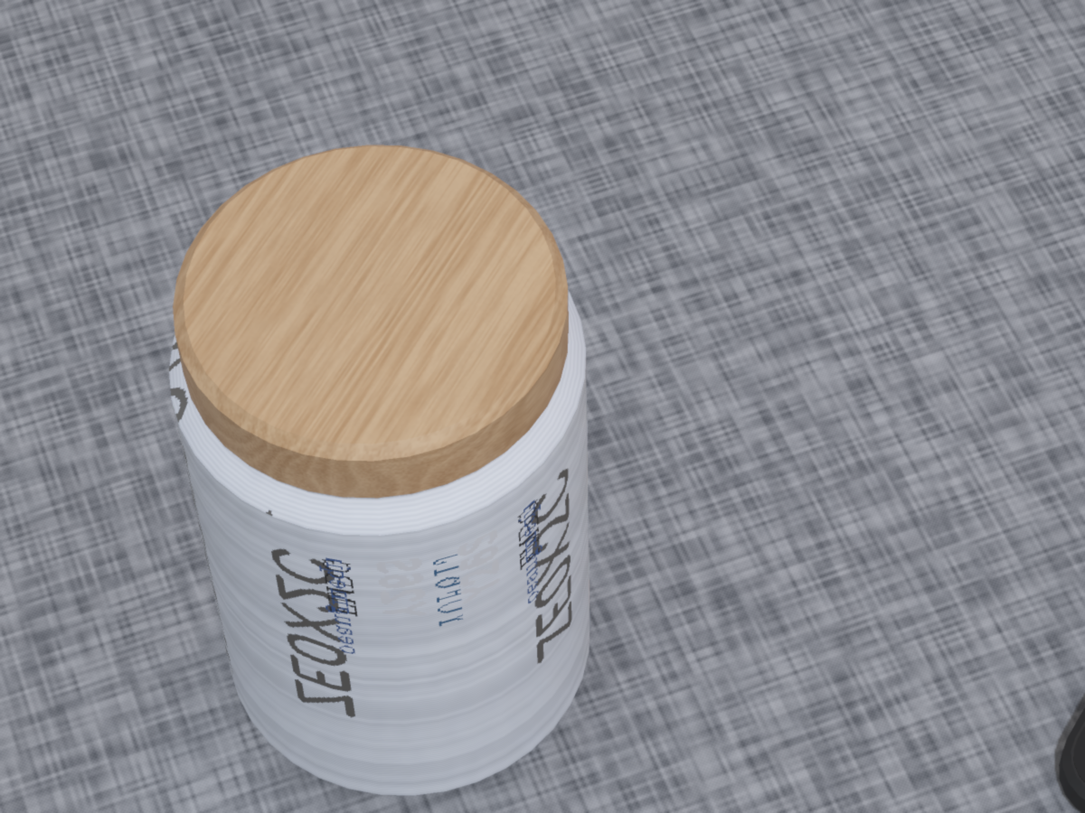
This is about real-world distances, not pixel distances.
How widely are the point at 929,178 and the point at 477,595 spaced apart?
0.637 feet

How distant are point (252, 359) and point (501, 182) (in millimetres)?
56

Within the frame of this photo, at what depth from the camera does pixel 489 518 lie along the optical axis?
492 mm

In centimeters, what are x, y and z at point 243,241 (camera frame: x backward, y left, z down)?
(-49.6, 5.1, -2.8)

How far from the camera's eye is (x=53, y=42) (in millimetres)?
684

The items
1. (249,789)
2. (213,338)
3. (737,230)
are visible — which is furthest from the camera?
(737,230)

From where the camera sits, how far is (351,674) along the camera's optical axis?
526 mm

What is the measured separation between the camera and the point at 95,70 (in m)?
0.679

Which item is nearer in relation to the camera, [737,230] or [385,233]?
[385,233]

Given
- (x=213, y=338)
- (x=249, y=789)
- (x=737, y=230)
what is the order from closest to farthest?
(x=213, y=338) < (x=249, y=789) < (x=737, y=230)

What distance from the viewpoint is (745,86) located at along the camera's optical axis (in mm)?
672

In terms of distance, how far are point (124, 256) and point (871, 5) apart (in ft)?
0.604

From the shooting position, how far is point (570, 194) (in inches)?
25.77

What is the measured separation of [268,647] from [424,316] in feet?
0.262

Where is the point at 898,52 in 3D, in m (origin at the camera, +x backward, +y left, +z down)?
(-0.677, -0.082, -0.082)

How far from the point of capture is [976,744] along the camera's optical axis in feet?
1.882

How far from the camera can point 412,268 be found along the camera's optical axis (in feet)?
1.615

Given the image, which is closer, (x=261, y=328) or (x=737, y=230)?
(x=261, y=328)

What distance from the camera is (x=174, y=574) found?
23.61 inches

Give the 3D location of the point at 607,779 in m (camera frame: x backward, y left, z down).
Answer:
(-0.571, -0.013, 0.073)

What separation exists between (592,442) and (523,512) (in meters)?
0.119

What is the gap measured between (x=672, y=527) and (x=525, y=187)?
0.096 metres

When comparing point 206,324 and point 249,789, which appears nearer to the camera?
point 206,324
